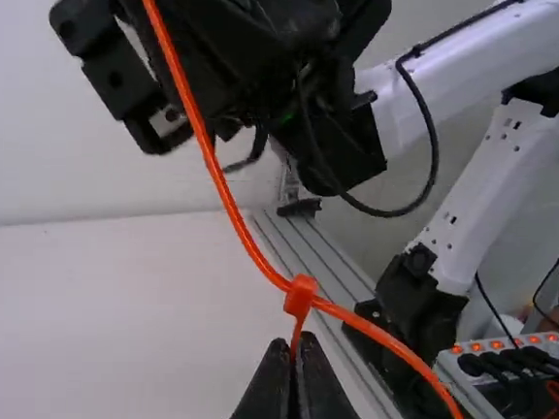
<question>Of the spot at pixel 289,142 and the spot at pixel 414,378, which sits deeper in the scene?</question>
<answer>spot at pixel 414,378</answer>
